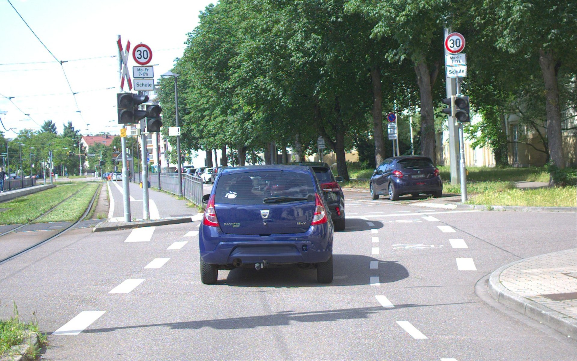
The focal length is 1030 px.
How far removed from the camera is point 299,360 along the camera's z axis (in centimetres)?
816

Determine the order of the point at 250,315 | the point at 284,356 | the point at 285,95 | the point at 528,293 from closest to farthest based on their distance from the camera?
the point at 284,356 < the point at 250,315 < the point at 528,293 < the point at 285,95

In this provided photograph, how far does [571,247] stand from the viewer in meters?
17.1

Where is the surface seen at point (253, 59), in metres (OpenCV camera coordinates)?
(-1.54, -5.48, 48.42)

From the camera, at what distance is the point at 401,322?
10018 millimetres

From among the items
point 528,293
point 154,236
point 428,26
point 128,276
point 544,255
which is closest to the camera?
point 528,293

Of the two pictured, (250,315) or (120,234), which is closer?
(250,315)

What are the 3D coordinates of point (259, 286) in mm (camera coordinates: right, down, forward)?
(-340, 1363, 12935)

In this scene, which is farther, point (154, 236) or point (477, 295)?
point (154, 236)

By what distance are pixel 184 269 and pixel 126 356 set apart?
270 inches

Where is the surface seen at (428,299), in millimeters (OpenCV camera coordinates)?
(1609, 1379, 11667)

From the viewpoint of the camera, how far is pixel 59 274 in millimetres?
14685

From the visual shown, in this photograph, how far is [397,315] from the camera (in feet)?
34.6

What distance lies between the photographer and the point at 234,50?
176 feet

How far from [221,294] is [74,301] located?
1.74m

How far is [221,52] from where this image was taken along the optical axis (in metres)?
53.4

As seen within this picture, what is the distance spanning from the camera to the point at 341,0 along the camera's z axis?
38514mm

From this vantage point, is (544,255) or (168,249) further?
(168,249)

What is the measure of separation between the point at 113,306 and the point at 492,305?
416cm

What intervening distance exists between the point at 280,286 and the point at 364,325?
3.18 m

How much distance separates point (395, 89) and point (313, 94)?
225 inches

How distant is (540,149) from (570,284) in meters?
64.2

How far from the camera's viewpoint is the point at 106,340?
9097 millimetres
